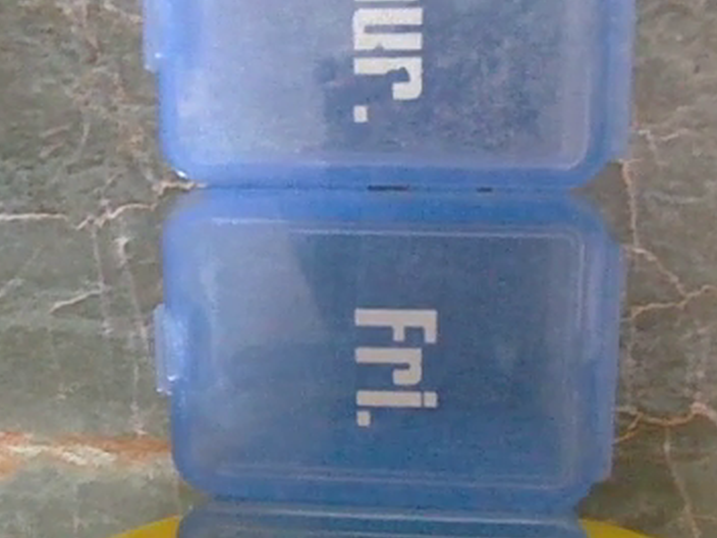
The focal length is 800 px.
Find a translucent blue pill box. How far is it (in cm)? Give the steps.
Pixel: (388, 9)
Edge pixels: (145, 10), (632, 10)
Size in pixels = 632 - 145 = 487 px
Actual size: about 4.1 cm
Depth = focal length * actual size / size in pixels = 800 * 4.1 / 487 = 6.7 cm
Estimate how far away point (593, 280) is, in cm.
6.7
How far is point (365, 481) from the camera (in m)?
0.072
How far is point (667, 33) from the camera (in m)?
0.085
